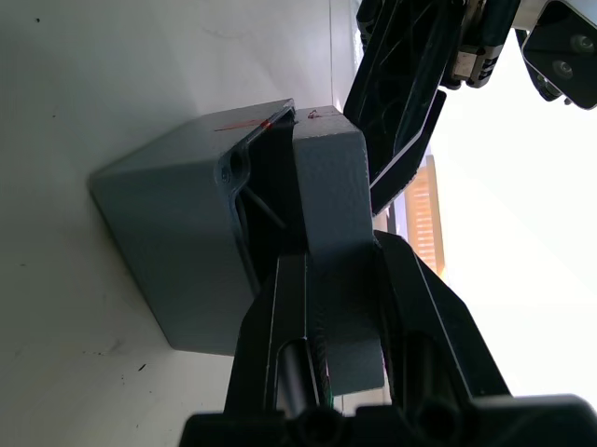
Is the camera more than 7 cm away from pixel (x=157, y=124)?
Yep
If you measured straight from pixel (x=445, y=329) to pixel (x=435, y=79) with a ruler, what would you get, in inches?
3.2 in
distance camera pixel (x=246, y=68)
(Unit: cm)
22.8 cm
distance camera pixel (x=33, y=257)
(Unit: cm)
9.0 cm
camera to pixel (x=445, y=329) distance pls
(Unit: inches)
2.4 in
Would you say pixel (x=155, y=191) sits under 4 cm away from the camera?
Nope
